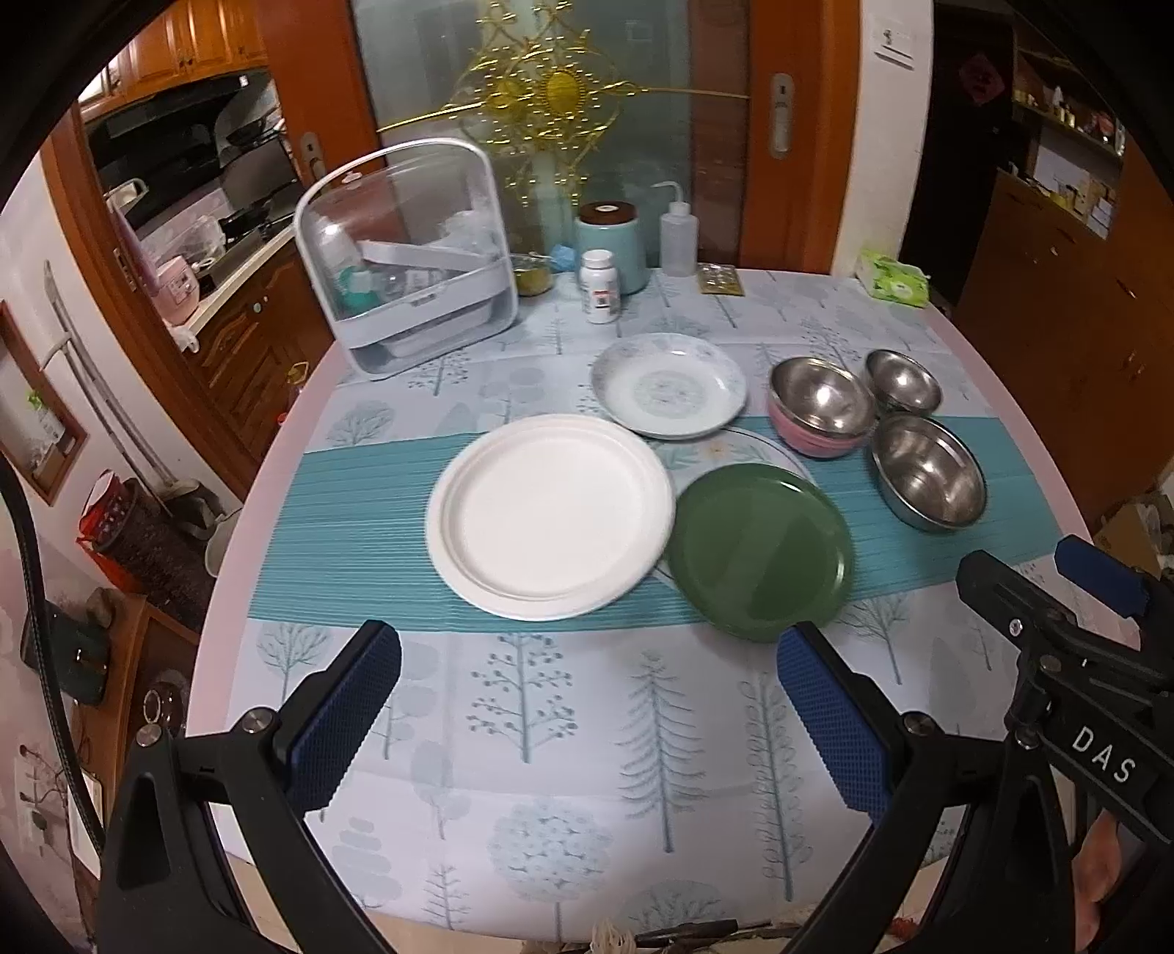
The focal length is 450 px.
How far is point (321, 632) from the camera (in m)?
0.360
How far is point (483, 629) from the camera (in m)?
0.357
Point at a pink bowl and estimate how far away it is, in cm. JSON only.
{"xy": [822, 415], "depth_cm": 43.2}
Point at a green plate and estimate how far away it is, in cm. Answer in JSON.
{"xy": [760, 551], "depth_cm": 37.5}
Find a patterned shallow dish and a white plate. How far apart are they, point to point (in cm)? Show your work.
Patterned shallow dish: at (668, 393), depth ≈ 49.7 cm
White plate: at (551, 514), depth ≈ 41.6 cm
Offset across the image ≈ 18.4 cm
Depth offset = 49.7 - 41.6 = 8.1 cm
Total distance = √(offset across the image² + depth offset²) = √(18.4² + 8.1²) = 20.1 cm
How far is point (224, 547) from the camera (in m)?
1.110
